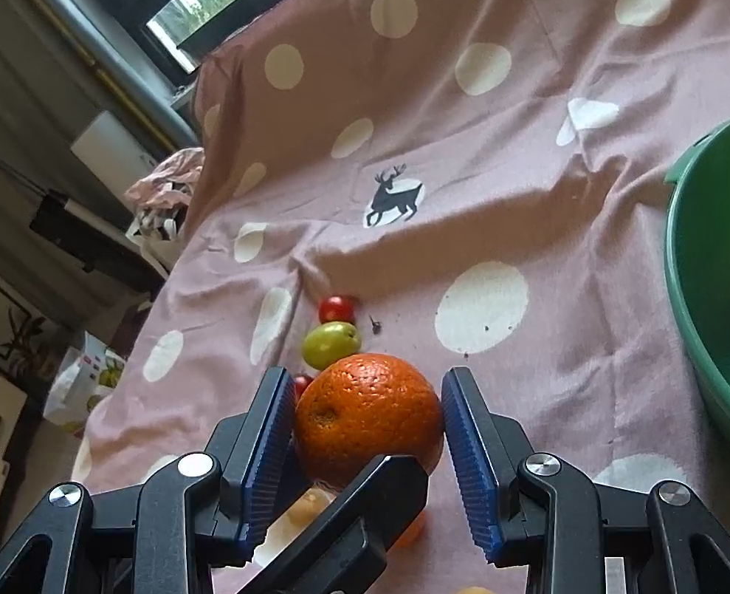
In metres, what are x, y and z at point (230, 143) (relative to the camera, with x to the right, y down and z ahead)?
(-0.221, -0.247, 0.692)

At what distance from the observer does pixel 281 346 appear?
359 mm

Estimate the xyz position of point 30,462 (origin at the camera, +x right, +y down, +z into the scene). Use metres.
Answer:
(-1.521, 0.787, 1.572)

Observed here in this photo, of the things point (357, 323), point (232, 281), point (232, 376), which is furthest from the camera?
point (232, 281)

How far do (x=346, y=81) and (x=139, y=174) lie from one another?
807mm

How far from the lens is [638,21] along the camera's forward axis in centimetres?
33.8

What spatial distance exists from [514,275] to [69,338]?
241.1cm

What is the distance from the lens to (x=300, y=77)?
0.607 m

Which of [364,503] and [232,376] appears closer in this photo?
[364,503]

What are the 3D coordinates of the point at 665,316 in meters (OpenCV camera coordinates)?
(0.143, 0.012, 0.183)

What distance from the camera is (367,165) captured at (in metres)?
0.505

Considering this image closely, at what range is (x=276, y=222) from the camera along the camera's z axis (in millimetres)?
542

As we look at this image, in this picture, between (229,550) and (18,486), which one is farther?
(18,486)

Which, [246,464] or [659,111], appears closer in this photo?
[246,464]

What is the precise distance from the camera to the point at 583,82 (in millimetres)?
352

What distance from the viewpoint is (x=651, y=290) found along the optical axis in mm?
199

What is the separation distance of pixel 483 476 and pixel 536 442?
0.518 ft

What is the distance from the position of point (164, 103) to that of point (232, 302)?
973 mm

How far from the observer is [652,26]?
32.8cm

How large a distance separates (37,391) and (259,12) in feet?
6.366

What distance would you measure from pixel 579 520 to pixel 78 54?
142.8cm

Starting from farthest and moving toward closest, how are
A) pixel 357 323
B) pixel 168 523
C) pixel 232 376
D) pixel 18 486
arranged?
pixel 18 486 → pixel 232 376 → pixel 357 323 → pixel 168 523

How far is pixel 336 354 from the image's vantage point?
0.324 meters
